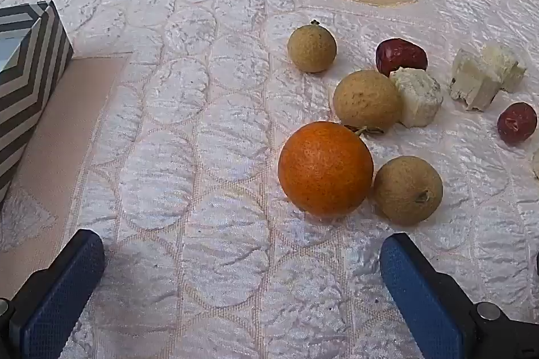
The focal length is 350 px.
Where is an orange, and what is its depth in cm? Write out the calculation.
Pixel: (323, 162)
Edges: (291, 135), (360, 204)
Span in the image = √((360 − 291)² + (204 − 135)²) = 98 px
True span ≈ 3.1 cm
Distance from the camera = focal length × true span ÷ span in the image = 350 × 3.1 ÷ 98 = 11.1 cm
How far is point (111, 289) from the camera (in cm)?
10.5
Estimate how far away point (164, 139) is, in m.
0.142
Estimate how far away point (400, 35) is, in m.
0.186
